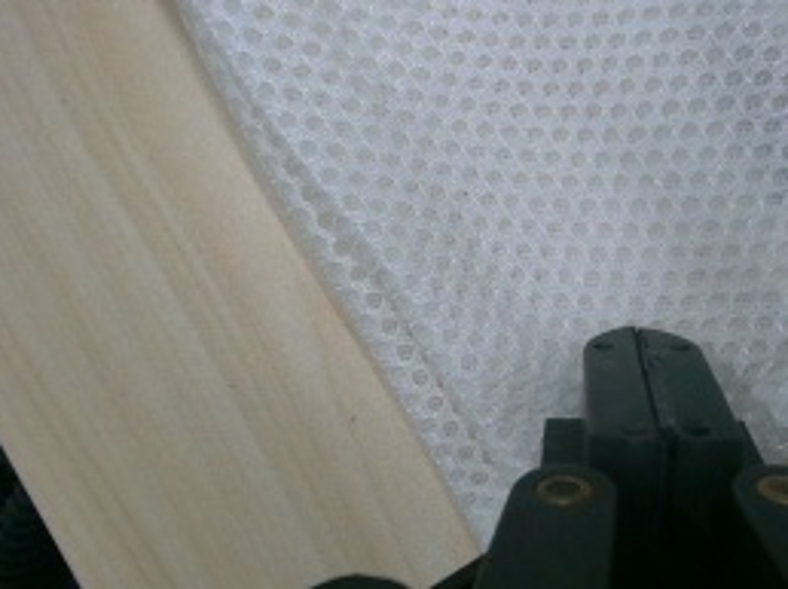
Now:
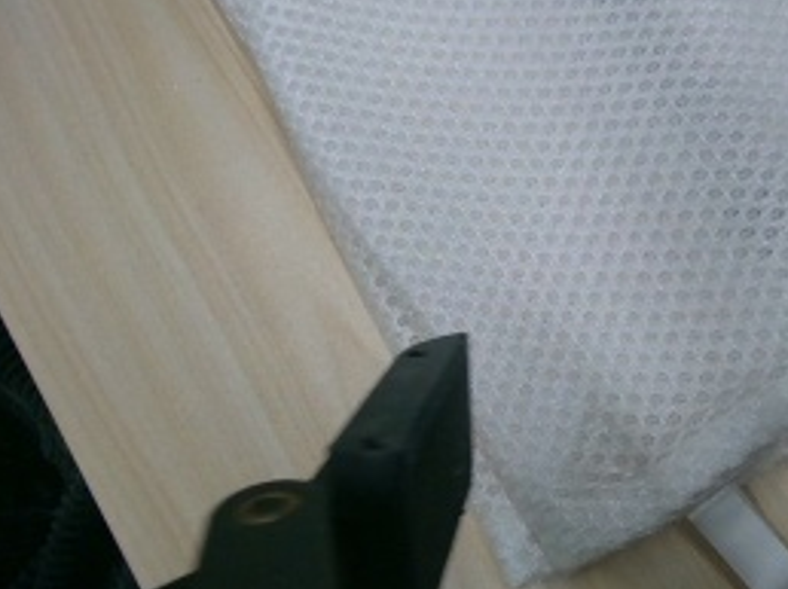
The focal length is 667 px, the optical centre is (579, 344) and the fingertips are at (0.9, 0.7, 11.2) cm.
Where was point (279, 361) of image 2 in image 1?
[253, 346]
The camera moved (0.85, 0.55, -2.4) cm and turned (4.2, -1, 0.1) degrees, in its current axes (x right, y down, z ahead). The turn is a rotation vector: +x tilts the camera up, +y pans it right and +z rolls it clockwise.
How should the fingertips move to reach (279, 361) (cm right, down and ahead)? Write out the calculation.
Same point in image 1: (253, 346)
Lens distortion: small
Corrected for the turn = (253, 346) rotated by (-4.2, 1, -0.1) degrees = (266, 395)
Disparity in y = 395 - 361 = 34 px
Pixels from centre = 395 - 344 = 51 px
Depth = (focal length * move down - pixels from centre * move ahead) / disparity = (667 * 0.55 - 51 * (-2.4)) / 34 = (366.85 - (-122.4)) / 34 = 489.25 / 34 = 14.4 cm
Right of the camera = (x - centre x) * depth / focal length = (279 - 579) * 14.4 / 667 = -6.5 cm
Down from the camera = (y - centre y) * depth / focal length = (361 - 344) * 14.4 / 667 = 0.4 cm
Offset = (right, down, depth) - fingertips = (-6.5, 0.4, 14.4) - (0.9, 0.7, 11.2) = (-7.4, -0.3, 3.2) cm
Is that point where the fingertips would close? no
